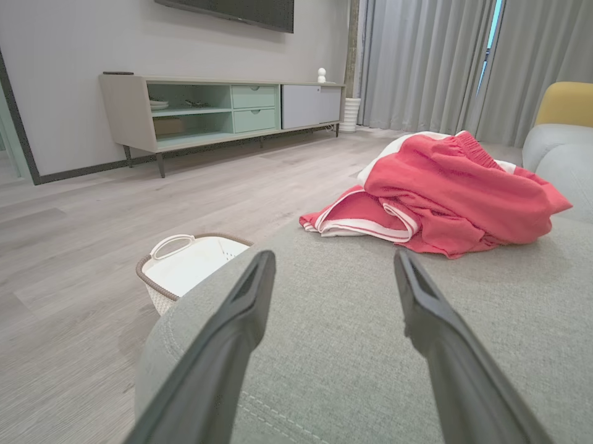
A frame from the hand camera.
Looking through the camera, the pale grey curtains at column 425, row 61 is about 3.40 m away.
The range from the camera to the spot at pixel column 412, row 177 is 0.31 m.
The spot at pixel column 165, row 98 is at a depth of 1.95 m.
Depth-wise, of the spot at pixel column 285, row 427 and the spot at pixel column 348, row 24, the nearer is the spot at pixel column 285, row 427.
